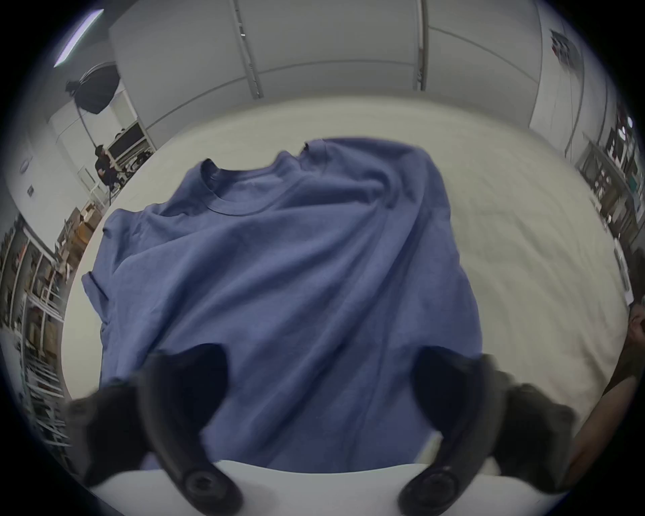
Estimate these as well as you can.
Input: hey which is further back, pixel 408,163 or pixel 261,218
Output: pixel 408,163
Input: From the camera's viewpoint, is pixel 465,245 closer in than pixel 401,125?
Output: yes
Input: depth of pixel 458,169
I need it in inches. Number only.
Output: 7.6
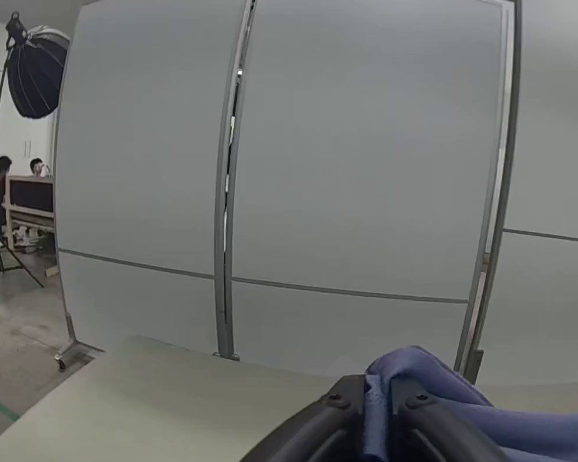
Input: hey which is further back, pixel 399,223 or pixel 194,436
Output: pixel 399,223
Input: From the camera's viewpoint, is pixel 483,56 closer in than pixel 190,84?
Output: yes
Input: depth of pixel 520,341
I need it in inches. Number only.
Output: 43.5
